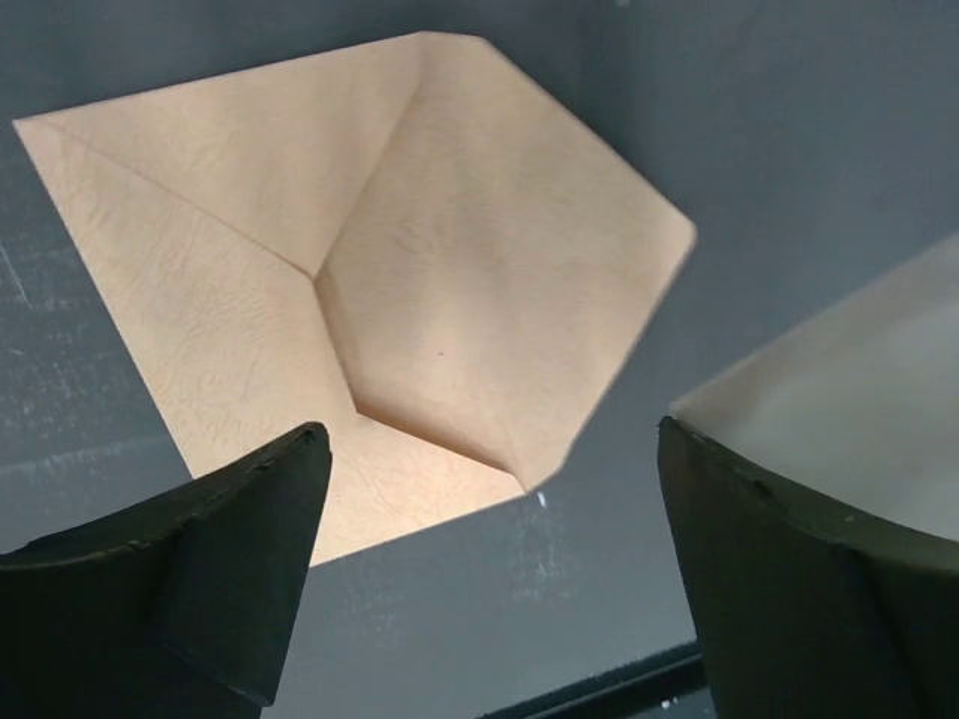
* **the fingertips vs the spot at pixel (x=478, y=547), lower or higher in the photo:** higher
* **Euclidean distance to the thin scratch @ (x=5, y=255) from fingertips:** 14.4cm
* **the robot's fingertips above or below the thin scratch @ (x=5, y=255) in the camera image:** below
